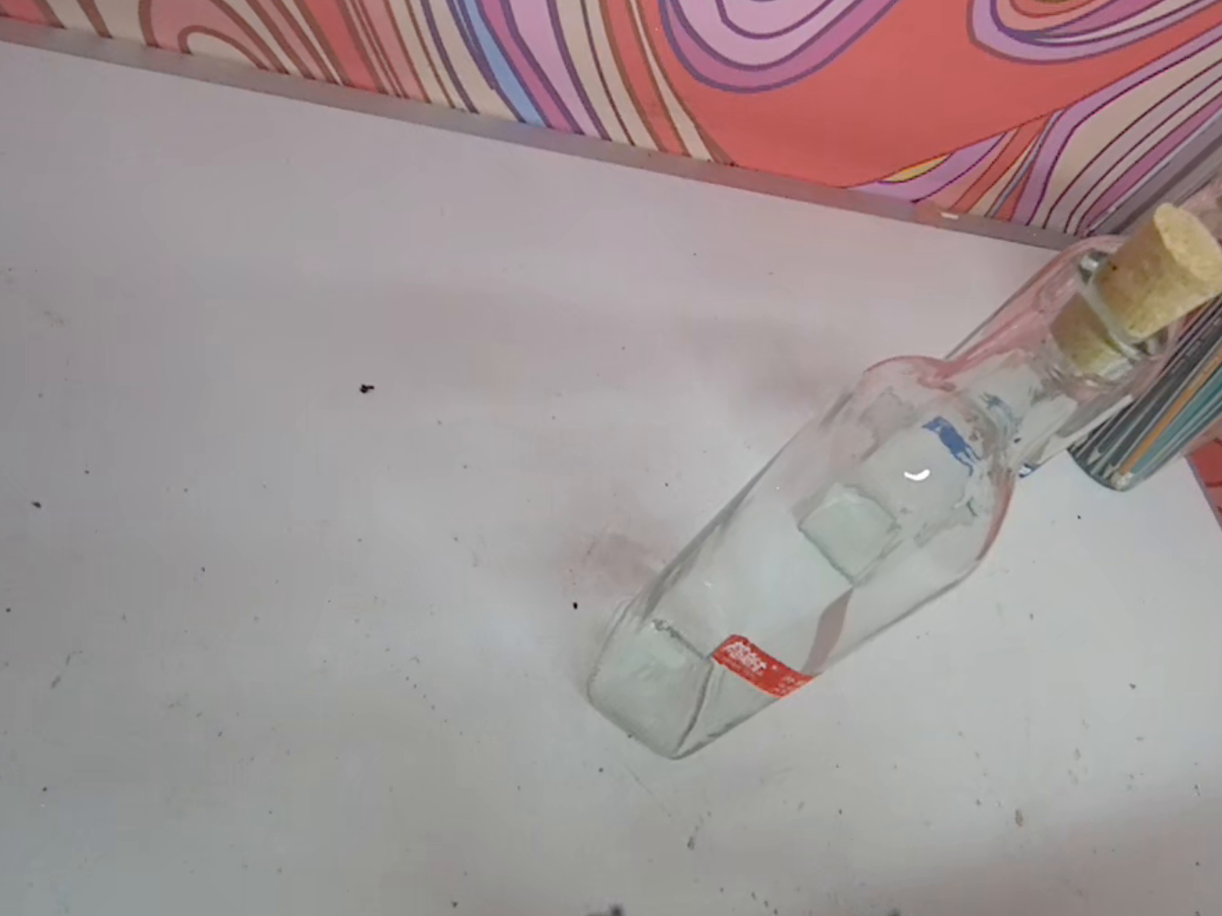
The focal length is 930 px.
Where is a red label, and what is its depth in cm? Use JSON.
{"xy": [741, 657], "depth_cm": 31.2}
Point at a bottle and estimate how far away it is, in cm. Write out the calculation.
Pixel: (861, 525)
Endpoints: (840, 399), (982, 554)
Size in the image = sqrt((982 - 840)^2 + (554 - 399)^2) = 210 px
True size: about 5.6 cm
Depth = focal length * true size / size in the image = 930 * 5.6 / 210 = 24.8 cm
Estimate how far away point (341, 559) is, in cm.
35.8
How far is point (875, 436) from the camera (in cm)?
25.5
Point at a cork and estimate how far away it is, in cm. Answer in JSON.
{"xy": [1165, 271], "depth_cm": 19.7}
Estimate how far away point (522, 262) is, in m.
0.48
